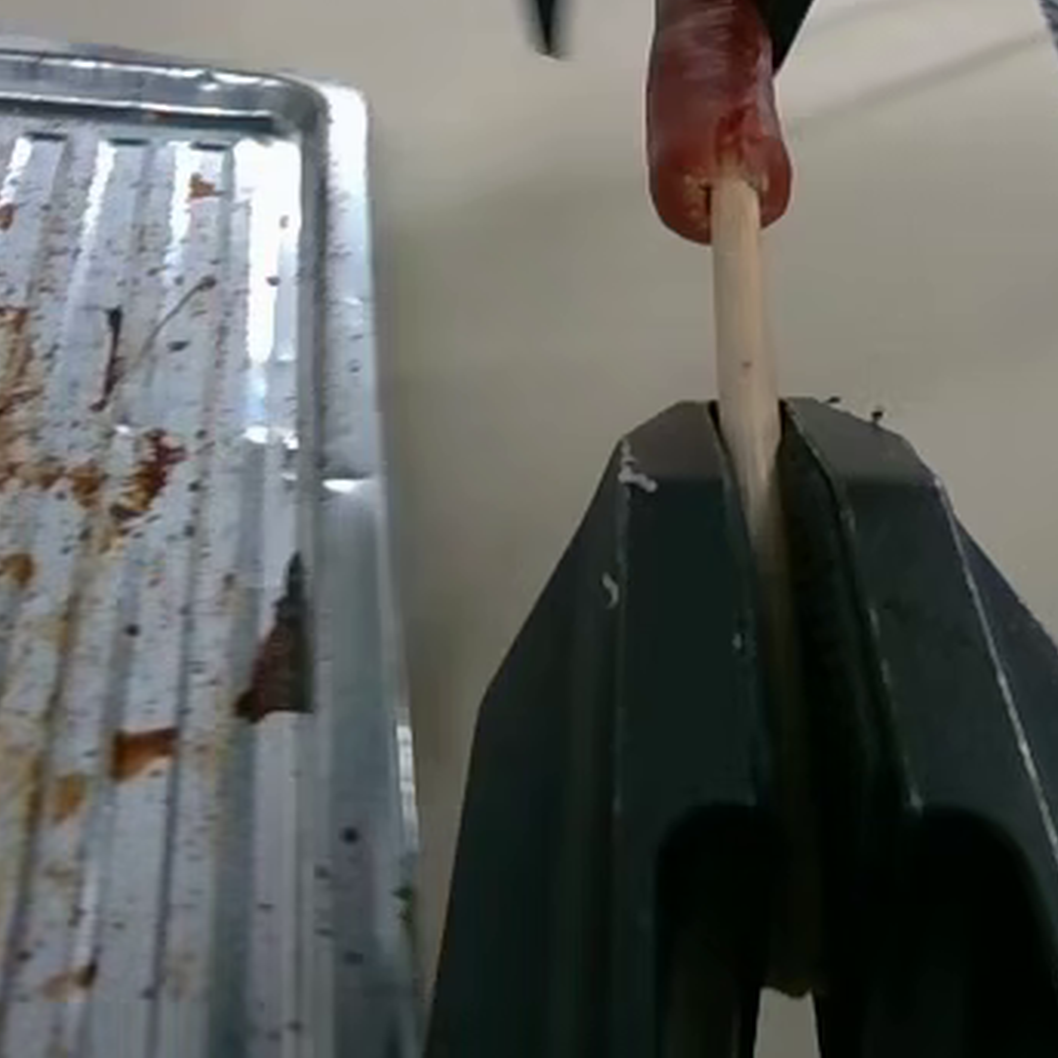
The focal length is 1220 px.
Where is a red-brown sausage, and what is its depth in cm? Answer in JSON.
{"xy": [708, 78], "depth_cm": 13.7}
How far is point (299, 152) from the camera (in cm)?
21.2
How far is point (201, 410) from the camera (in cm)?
16.6
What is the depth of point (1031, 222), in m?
0.247
